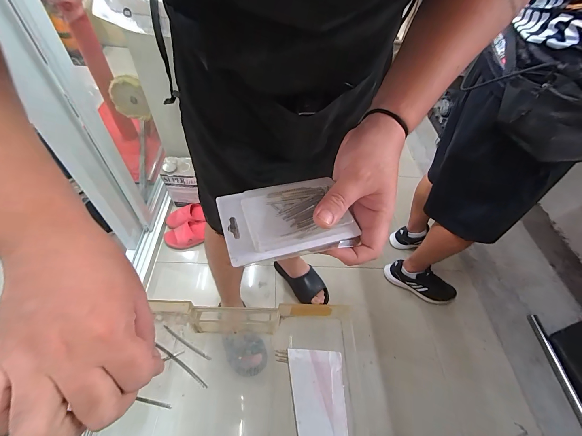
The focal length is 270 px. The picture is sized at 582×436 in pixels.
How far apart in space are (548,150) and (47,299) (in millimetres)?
791

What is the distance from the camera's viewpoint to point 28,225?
0.635 ft

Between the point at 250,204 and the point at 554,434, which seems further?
the point at 554,434

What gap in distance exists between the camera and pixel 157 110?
95.5 cm

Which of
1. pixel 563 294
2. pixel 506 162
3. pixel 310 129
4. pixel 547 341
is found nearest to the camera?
pixel 310 129

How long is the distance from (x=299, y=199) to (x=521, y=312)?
1249mm

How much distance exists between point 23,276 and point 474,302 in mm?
1372

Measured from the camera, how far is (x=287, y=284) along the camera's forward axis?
105.1 cm

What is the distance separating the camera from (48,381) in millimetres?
169

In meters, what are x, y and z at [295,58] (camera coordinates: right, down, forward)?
(0.005, -0.179, 0.300)

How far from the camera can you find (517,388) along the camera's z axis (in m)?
0.904

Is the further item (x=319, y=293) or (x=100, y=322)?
(x=319, y=293)

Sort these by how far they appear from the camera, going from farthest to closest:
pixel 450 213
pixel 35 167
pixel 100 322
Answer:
1. pixel 450 213
2. pixel 35 167
3. pixel 100 322

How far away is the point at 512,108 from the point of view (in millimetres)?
564

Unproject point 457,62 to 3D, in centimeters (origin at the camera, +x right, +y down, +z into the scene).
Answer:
(17.7, -16.6, 28.6)

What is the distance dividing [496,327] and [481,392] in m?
0.262

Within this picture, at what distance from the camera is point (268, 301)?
1.054 meters

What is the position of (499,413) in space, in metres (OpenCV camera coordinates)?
(0.682, 0.640, 0.865)

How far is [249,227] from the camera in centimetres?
26.7

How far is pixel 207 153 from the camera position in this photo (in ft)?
1.597

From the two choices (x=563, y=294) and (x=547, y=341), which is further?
(x=563, y=294)

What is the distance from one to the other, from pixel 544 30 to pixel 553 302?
3.435 ft

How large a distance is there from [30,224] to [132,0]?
0.844 metres
